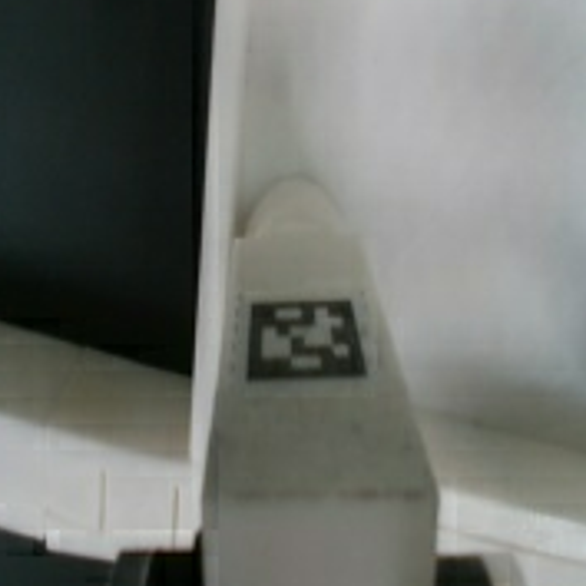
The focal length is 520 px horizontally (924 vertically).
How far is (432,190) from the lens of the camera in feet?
0.50

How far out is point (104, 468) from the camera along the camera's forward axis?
0.14m

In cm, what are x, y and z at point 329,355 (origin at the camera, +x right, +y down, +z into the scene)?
(0.6, 0.6, 8.4)

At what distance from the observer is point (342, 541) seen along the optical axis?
0.07 m

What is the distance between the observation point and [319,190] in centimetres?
15.0

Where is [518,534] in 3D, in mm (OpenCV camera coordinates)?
(61, 37, 144)

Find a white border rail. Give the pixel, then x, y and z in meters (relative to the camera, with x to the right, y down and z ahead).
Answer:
[34, 412], at (-0.069, 0.018, 0.138)

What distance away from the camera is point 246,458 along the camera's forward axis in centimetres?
6.9

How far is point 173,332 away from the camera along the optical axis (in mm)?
162

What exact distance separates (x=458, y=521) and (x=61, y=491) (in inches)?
4.22

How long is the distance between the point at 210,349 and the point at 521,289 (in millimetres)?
93

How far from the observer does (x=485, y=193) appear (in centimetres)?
15.2

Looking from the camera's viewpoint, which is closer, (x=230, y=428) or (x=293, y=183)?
(x=230, y=428)

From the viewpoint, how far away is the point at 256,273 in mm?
101

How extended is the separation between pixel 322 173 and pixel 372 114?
0.054ft

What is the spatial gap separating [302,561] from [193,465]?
0.256 feet
